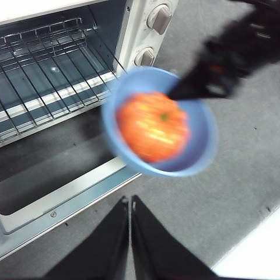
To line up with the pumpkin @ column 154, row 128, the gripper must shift right.
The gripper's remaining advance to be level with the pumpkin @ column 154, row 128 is 17.4 centimetres.
